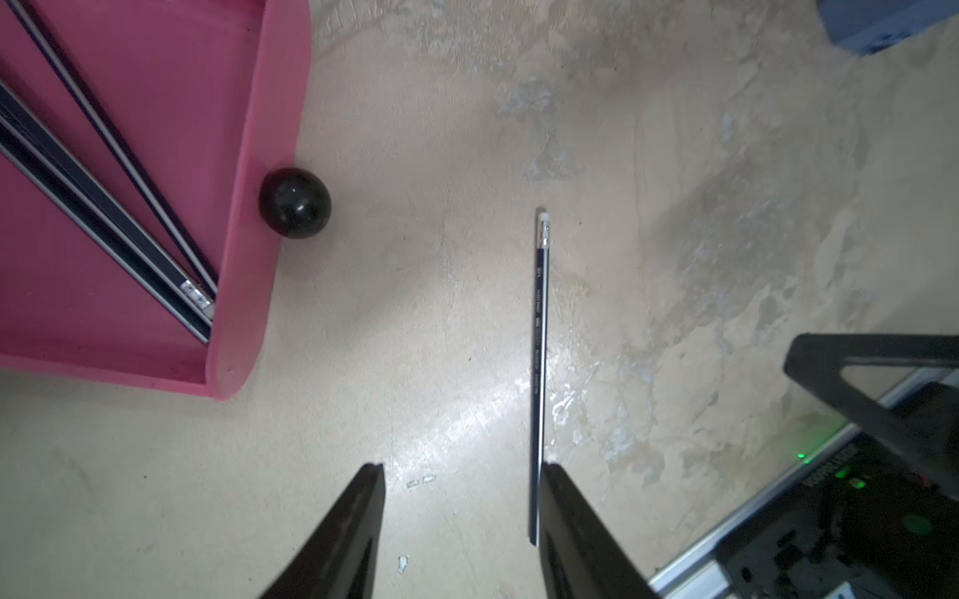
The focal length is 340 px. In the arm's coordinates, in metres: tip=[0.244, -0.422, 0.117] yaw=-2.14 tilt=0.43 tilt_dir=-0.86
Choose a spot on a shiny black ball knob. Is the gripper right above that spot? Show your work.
Shiny black ball knob: pixel (294, 196)
Spot straight below the gripper: (446, 376)
Error right in the picture ~ -0.067 m
Error up in the picture ~ 0.086 m
Picture right, in the arm's axes = (cos(yaw), sin(yaw)) = (cos(-2.14), sin(-2.14)) = (-0.539, -0.842)
Picture up, in the arm's axes = (-sin(yaw), cos(yaw)) = (0.842, -0.539)
Move = error right * picture right + error up * picture up = -0.067 * (-0.539, -0.842) + 0.086 * (0.842, -0.539) = (0.109, 0.010) m
Target = tip + move = (0.244, -0.422) + (0.109, 0.010) = (0.353, -0.412) m
Length of the move = sqrt(0.109**2 + 0.010**2) = 0.109 m
Lined up (within 0.02 m)? 0.109 >= 0.02, so no
